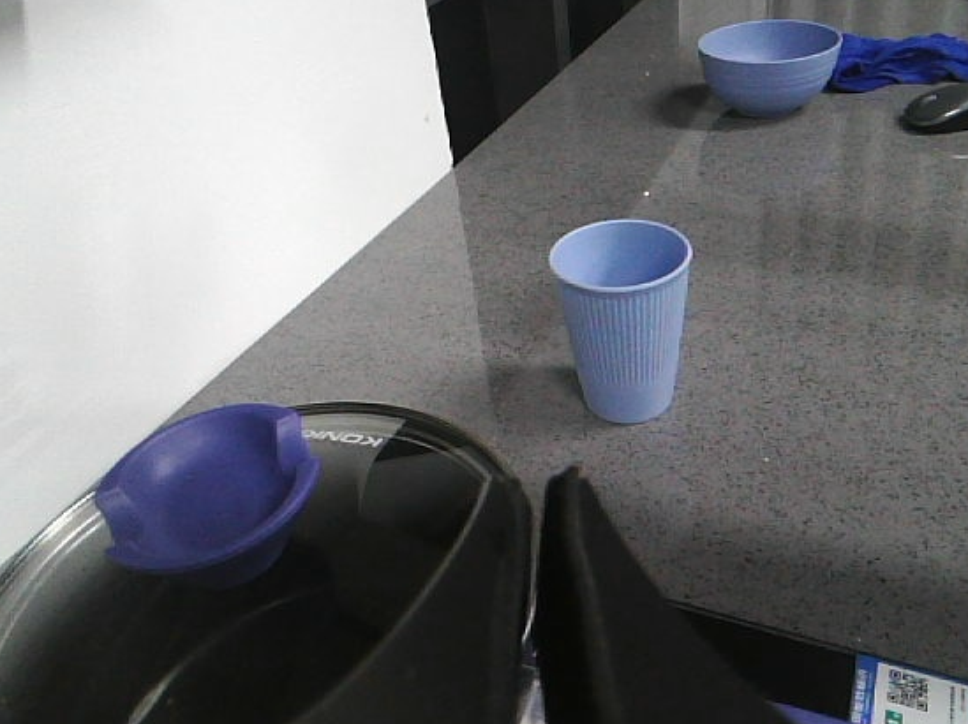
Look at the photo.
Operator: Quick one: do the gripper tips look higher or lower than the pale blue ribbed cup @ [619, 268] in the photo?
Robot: Lower.
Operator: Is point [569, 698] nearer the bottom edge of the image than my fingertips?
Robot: Yes.
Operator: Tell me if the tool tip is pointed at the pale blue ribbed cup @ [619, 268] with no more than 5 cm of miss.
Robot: No.
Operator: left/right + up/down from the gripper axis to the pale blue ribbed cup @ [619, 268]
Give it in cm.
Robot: 5.8 to the right, 10.3 down
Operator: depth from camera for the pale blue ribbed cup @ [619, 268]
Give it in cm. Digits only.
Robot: 54.3
